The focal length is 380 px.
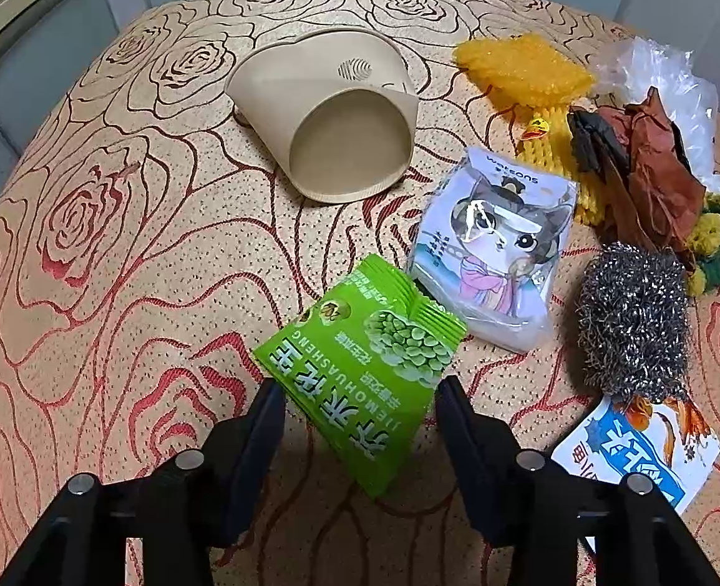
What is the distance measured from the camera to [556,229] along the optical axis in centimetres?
12.4

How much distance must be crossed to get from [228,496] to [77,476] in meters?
0.038

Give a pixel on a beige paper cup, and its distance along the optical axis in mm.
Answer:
[333,120], 127 mm

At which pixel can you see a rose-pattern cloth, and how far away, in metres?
(113, 271), 0.147 metres

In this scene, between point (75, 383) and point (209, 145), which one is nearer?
point (75, 383)

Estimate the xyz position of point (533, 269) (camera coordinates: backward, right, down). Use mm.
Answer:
(-120, 58, -8)

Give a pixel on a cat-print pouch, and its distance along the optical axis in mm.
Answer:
(495, 252), 124 mm

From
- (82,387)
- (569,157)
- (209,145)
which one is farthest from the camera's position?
(209,145)

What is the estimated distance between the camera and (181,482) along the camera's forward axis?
0.066m

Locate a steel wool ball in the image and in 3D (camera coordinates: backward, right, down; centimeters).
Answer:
(635,320), at (-10.0, 8.8, 0.9)

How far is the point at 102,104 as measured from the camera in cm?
21.2

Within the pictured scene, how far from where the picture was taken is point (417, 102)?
150mm

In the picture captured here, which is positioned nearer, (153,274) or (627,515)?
(627,515)

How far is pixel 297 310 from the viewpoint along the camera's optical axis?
139 mm

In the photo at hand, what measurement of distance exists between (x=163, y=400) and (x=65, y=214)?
0.428 feet

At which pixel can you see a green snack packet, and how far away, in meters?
[364,357], 0.113 meters

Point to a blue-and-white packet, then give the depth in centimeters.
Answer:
[639,452], 10.7 centimeters

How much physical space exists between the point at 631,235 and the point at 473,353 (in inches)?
3.42

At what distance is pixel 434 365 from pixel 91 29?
2.654 feet

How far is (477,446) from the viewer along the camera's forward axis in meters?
0.080

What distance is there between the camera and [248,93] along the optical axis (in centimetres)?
14.8

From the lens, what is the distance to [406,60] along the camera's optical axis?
217mm

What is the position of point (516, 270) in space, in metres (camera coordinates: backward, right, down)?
(-0.121, 0.052, -0.008)
